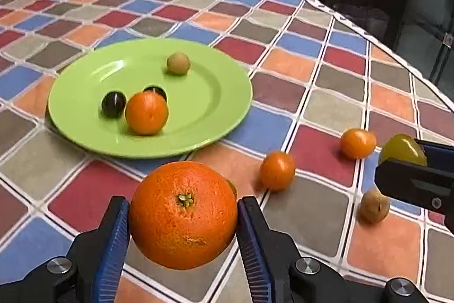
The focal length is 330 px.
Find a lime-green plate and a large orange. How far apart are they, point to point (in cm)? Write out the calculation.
Lime-green plate: pixel (211, 99), depth ≈ 35.1 cm
Large orange: pixel (185, 205), depth ≈ 10.3 cm
Offset in the image plane ≈ 5.9 cm
Depth offset = 35.1 - 10.3 = 24.8 cm
Total distance = √(offset in the image plane² + depth offset²) = √(5.9² + 24.8²) = 25.5 cm
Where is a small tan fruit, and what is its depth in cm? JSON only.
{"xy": [179, 64], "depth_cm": 37.9}
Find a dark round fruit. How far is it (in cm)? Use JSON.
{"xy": [113, 104], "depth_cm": 31.8}
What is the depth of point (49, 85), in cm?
38.4
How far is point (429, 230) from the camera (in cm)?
21.8
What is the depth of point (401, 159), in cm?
13.8
